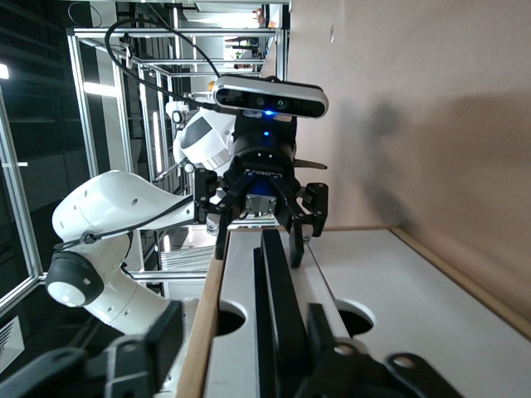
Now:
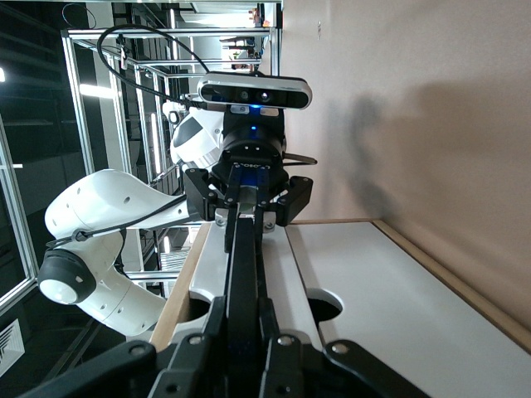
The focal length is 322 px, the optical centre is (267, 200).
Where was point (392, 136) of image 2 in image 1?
[413, 144]
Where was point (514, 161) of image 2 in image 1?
out of view
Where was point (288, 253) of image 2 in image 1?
[311, 263]
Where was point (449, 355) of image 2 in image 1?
[491, 375]
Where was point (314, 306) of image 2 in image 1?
[344, 318]
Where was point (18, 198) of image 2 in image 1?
[23, 196]
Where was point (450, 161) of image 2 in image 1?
[479, 172]
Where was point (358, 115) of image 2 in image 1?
[375, 121]
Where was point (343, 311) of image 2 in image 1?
[374, 324]
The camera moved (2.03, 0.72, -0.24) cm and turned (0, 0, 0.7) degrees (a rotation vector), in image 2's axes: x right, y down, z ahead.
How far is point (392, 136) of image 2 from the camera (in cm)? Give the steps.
Match in image 1: (413, 144)
Lens distortion: small
Corrected for the turn = (413, 144) rotated by (0, 0, -0.7) degrees = (412, 142)
Parallax in x = 412 − 392 = 20 px
Pixels from centre = 412 − 267 = 145 px
Depth = (focal length × move right − pixels from centre × move ahead) / parallax = (322 × 2.03 − 145 × (-0.24)) / 20 = (653.66 − (-34.8)) / 20 = 688.46 / 20 = 34.4 cm
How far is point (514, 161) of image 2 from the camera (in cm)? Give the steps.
Match in image 1: out of view, so can't triangulate
Depth ≈ 18.3 cm
